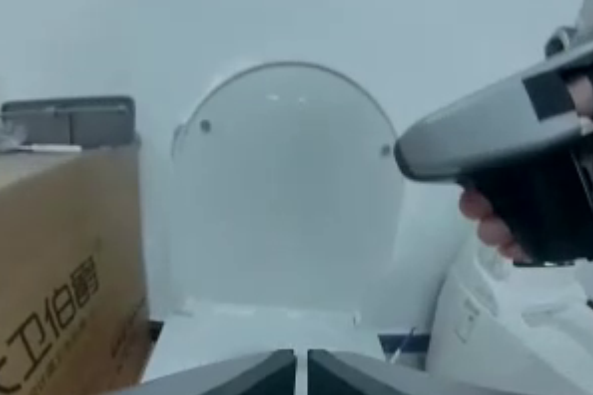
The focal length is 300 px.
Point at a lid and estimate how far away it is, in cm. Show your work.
Position in the image: (286, 176)
Endpoints: (281, 306), (293, 63)
Size in pixels = sqrt((293 - 281)**2 + (306 - 63)**2) = 243 px
Actual size ~ 39.8 cm
Depth = focal length * actual size / size in pixels = 300 * 39.8 / 243 = 49.1 cm
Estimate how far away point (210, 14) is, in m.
0.63
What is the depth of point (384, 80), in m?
0.71
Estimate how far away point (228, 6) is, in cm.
63.1
